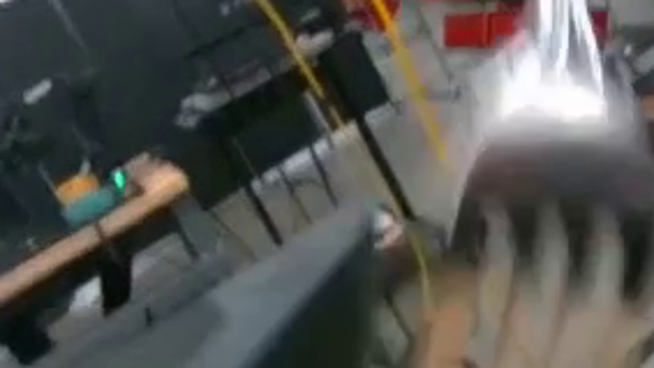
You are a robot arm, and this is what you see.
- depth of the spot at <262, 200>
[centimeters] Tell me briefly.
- From where the picture was taken, the spot at <262, 200> is about 299.1 centimeters away.
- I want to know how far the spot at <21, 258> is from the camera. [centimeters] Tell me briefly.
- The spot at <21, 258> sits 255.6 centimeters from the camera.
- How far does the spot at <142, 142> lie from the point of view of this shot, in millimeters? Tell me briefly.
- From the viewpoint of this photo, the spot at <142, 142> is 3190 millimeters away.
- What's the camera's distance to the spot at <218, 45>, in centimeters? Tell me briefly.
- The spot at <218, 45> has a depth from the camera of 279.1 centimeters.
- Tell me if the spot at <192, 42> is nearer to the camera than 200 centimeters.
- No
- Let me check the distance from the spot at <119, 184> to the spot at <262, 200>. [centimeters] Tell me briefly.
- The spot at <262, 200> lies at a distance from the spot at <119, 184> of about 52.9 centimeters.
